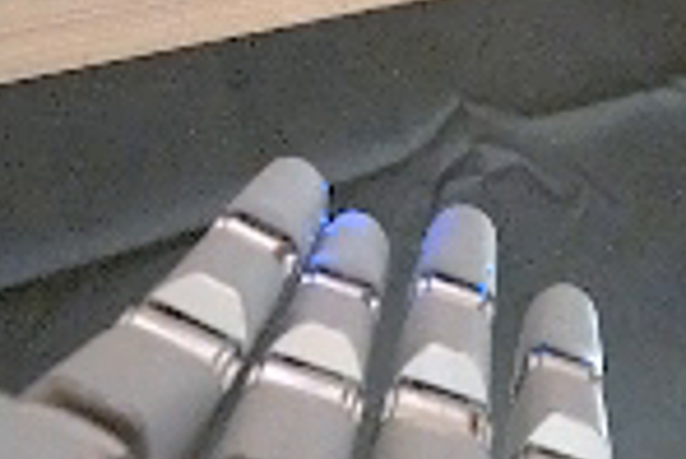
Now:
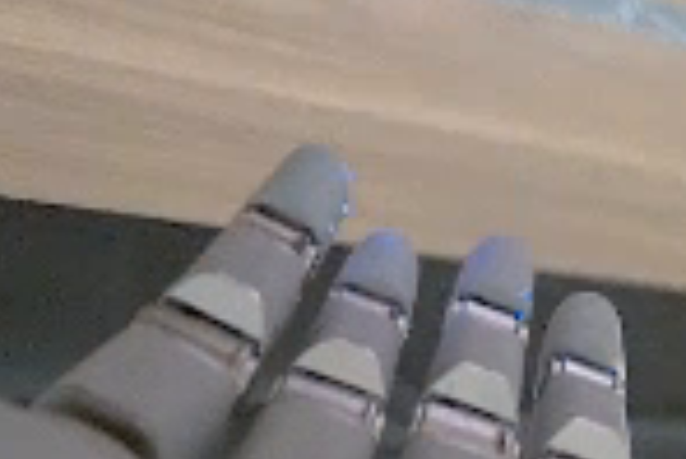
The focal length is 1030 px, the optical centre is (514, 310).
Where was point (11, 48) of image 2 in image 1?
out of view
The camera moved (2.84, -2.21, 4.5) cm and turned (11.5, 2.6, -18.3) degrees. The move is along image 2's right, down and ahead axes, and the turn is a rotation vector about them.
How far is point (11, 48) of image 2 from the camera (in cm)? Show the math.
Same point in image 1: out of view, so can't triangulate
Estimated depth ≈ 27.0 cm
